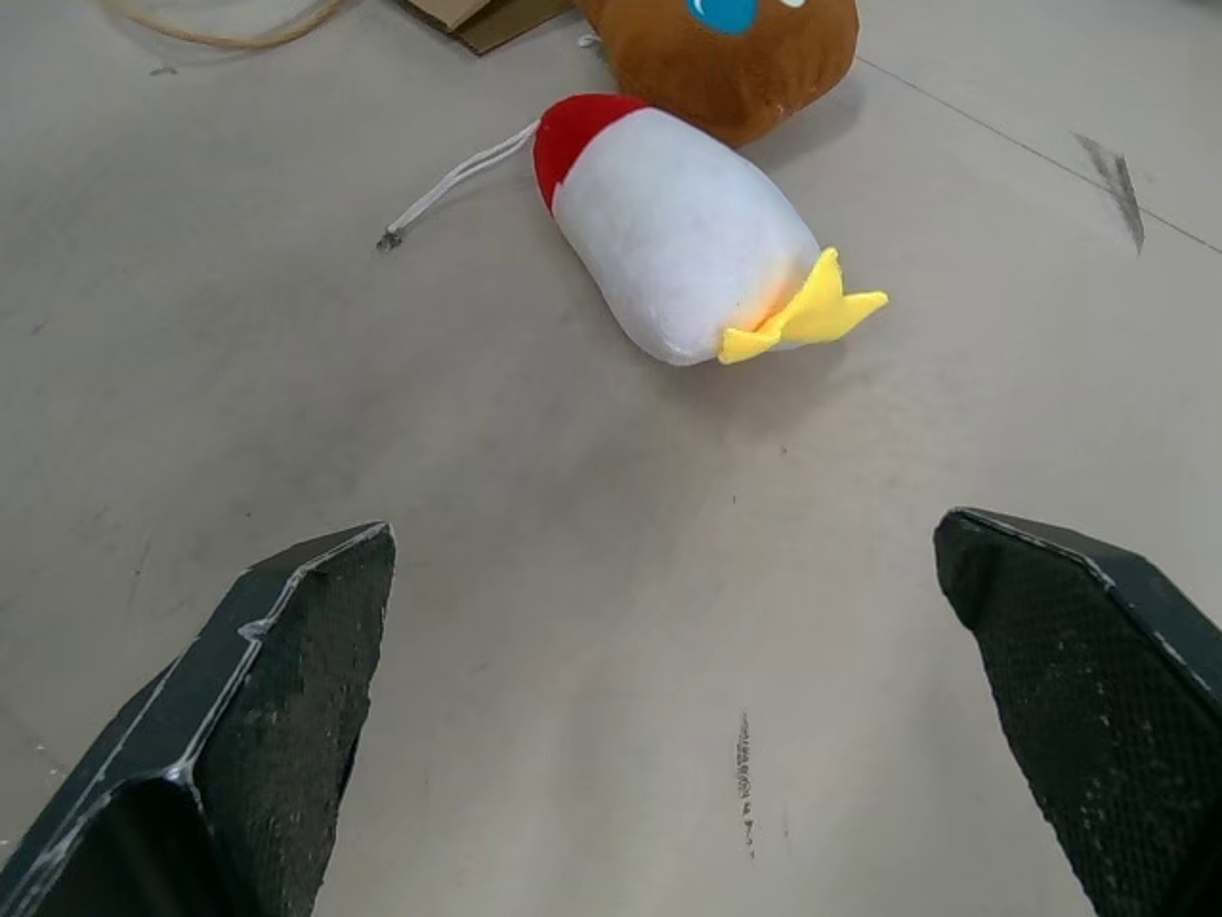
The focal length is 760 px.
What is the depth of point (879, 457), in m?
0.223
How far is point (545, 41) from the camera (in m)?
0.303
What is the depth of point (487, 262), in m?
0.244
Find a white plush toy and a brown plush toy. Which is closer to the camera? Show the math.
White plush toy: at (707, 266), depth ≈ 19.7 cm
Brown plush toy: at (732, 85), depth ≈ 25.6 cm
Depths: 19.7 < 25.6
Closer: white plush toy
